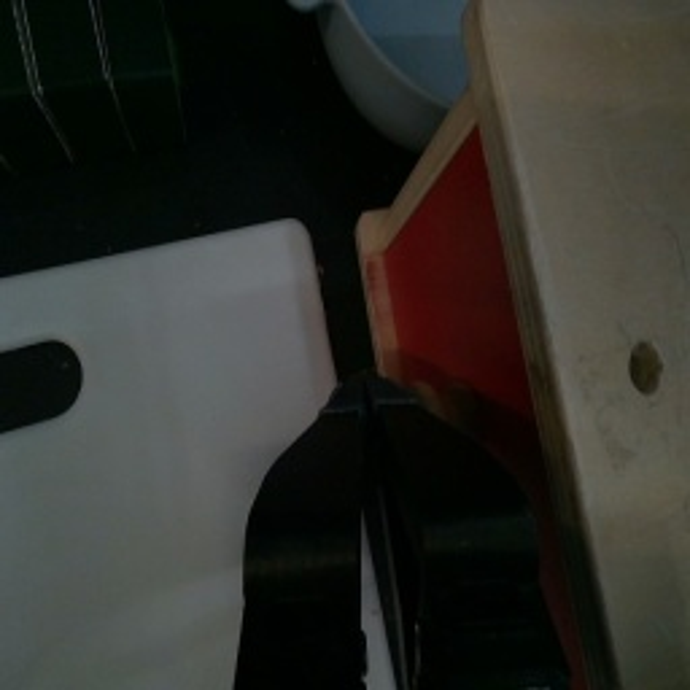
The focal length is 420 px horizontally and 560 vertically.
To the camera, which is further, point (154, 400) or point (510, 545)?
point (154, 400)

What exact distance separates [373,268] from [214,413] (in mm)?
77

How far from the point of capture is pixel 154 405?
0.160 metres

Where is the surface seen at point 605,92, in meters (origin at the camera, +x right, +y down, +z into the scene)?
(0.058, -0.042, 0.093)

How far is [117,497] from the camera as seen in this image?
0.153 meters

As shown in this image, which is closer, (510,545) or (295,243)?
(510,545)

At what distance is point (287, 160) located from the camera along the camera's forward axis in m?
0.187

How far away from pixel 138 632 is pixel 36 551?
0.041 m

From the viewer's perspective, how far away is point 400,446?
0.308ft

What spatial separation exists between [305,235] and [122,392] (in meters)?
0.087

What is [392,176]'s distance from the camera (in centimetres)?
20.2

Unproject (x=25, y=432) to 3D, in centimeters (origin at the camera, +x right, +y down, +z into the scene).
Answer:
(-11.1, 2.3, 14.6)

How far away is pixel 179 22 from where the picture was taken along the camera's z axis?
18.1 centimetres

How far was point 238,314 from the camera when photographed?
0.568 ft

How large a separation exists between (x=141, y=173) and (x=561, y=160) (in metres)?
0.153

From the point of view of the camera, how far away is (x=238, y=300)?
0.570 ft

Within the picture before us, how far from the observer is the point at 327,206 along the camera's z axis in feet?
0.624

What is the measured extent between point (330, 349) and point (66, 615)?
0.119 metres

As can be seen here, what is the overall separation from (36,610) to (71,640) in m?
0.014

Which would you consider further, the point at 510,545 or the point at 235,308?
the point at 235,308

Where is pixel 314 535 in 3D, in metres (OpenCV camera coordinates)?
(-0.005, 0.024, 0.071)
